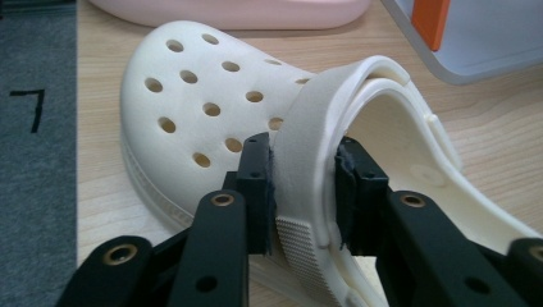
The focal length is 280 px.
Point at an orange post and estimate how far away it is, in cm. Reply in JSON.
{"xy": [432, 23], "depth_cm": 23.2}
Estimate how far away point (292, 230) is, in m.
0.090
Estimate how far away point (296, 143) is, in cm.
9.5
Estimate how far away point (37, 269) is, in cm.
70.8
